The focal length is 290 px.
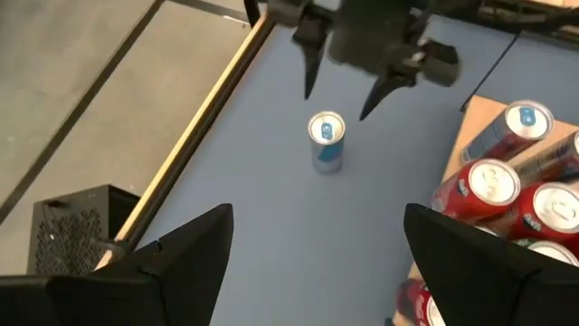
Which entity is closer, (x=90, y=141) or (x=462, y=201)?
(x=462, y=201)

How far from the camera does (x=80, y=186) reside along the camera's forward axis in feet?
4.801

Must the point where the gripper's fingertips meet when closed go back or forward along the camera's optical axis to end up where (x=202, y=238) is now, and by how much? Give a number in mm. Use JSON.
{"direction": "back", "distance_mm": 31}

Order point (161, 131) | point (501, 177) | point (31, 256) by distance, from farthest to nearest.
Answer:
point (161, 131) → point (31, 256) → point (501, 177)

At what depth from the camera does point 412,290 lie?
34.9 cm

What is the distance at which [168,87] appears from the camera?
1620 millimetres

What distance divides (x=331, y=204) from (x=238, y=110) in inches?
10.54

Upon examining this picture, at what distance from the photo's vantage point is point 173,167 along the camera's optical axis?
558 mm

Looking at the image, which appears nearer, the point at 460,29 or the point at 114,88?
the point at 460,29

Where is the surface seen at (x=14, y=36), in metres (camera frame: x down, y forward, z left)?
(-0.829, 1.862, 1.780)

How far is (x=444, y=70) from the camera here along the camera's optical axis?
25.8 centimetres

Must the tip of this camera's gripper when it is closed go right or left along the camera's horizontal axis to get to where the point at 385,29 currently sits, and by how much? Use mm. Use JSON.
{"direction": "right", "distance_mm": 56}

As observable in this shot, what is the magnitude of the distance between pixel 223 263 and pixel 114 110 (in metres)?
1.817

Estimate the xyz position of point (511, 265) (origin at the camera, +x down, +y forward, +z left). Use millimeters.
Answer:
(21, 61, -47)

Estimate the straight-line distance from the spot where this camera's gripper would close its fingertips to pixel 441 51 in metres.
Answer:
0.229

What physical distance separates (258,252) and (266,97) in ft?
1.008

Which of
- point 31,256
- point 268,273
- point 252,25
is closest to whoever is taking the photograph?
point 268,273

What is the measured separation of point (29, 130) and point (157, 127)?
2.476 feet

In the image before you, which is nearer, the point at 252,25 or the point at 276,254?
the point at 276,254

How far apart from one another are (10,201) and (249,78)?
162.7 cm

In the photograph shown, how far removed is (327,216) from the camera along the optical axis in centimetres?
50.6

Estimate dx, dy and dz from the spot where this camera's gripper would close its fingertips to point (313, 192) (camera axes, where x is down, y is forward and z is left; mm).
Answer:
(28, 415, -28)

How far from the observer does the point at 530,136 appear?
33.5cm

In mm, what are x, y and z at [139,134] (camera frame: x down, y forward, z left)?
(-167, 1532, 801)

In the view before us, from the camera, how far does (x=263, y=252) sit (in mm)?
497

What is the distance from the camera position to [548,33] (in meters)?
0.569

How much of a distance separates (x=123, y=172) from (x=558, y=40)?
1.659 metres
